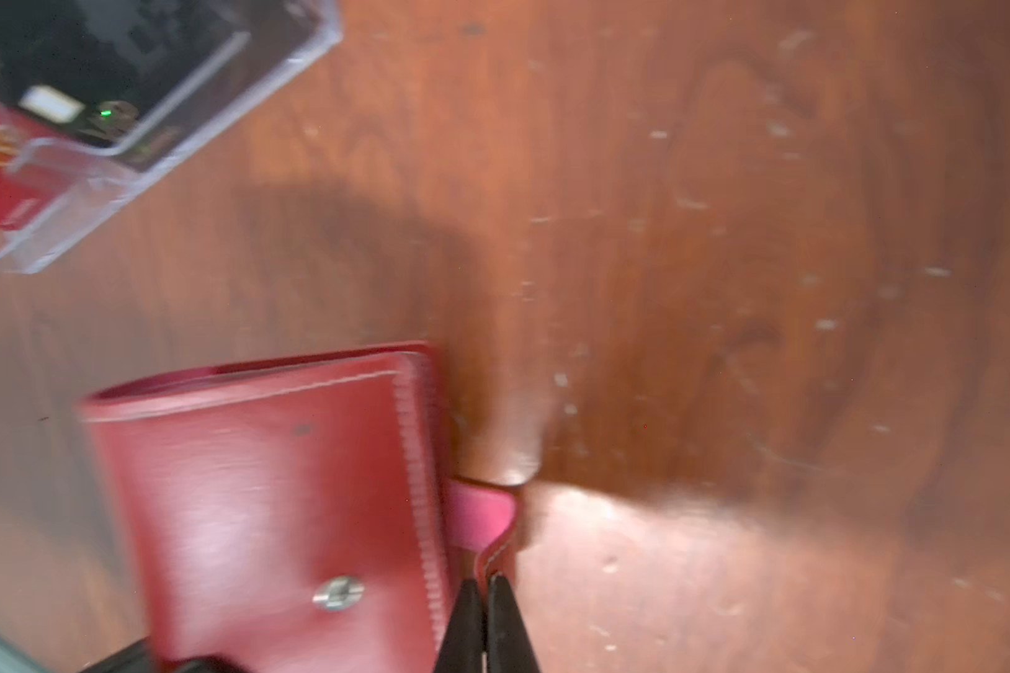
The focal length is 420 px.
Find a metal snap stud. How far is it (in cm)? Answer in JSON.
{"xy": [338, 593], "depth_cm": 9.8}
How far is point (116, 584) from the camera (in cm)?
24.6
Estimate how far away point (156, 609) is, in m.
0.094
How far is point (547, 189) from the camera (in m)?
0.099
